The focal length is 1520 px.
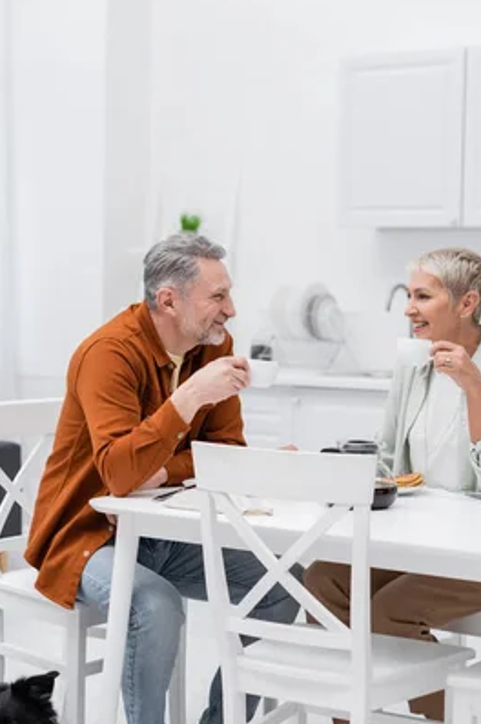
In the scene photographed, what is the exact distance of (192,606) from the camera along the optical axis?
544cm

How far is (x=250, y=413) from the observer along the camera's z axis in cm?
623

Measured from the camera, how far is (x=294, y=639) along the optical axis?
2.70 m

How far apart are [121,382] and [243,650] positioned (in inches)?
26.2

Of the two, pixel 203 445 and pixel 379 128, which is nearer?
pixel 203 445

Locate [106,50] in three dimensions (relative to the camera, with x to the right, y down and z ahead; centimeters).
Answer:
(-59, -137, 674)

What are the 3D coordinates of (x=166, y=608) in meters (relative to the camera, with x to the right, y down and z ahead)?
(-0.15, 0.50, 3.09)

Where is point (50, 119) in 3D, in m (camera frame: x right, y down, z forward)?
(-0.86, -1.09, 6.89)

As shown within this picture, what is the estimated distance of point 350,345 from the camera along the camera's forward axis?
255 inches

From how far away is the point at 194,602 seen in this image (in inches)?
218

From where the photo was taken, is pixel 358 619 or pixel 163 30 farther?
pixel 163 30

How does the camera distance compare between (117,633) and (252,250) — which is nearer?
(117,633)

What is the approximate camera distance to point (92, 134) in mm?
6781

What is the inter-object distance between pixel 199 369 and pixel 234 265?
3530mm

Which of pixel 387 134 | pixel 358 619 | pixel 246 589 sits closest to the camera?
pixel 358 619

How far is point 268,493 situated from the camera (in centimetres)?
265

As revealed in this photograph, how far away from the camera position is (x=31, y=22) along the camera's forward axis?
6.93 metres

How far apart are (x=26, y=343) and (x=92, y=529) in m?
3.90

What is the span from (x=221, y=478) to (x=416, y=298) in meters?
0.88

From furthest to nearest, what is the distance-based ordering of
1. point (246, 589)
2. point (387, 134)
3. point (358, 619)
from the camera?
1. point (387, 134)
2. point (246, 589)
3. point (358, 619)

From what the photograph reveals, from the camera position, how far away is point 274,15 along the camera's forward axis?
6.72 metres

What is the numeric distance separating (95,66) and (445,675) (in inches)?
176

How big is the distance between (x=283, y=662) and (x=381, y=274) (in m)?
3.88
